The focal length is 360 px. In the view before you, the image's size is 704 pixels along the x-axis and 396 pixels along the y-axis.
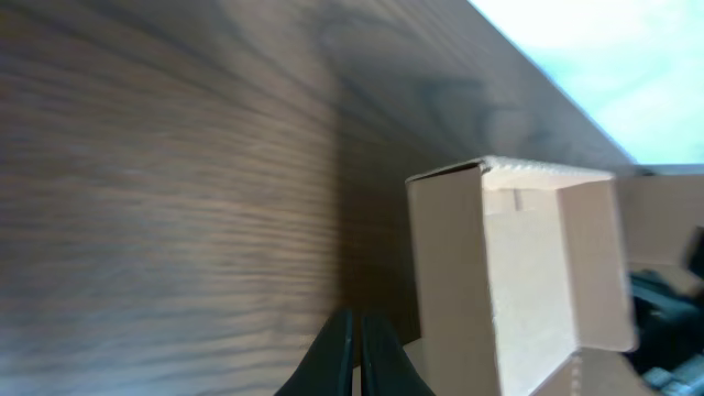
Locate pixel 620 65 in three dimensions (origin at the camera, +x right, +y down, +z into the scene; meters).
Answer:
(0.342, -0.171, 0.454)

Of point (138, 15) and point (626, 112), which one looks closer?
point (138, 15)

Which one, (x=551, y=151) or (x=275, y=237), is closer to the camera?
(x=275, y=237)

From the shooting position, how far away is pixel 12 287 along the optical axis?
0.133 m

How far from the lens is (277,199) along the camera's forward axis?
20.7 cm

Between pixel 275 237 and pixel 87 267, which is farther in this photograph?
pixel 275 237

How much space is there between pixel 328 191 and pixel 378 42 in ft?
0.380

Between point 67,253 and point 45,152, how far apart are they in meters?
0.041

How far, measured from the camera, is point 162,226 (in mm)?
166

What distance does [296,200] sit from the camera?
21.6 centimetres

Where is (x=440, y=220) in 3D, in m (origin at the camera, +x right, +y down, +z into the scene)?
(0.039, 0.010, 0.161)

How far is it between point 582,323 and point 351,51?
0.914 feet

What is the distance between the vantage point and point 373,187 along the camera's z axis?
26.1cm

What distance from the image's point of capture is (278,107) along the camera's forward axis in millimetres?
204

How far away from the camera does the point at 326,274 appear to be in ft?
0.774

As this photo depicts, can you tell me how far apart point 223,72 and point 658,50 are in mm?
504

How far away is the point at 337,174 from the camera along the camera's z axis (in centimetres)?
23.7

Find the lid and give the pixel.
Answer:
(517, 274)
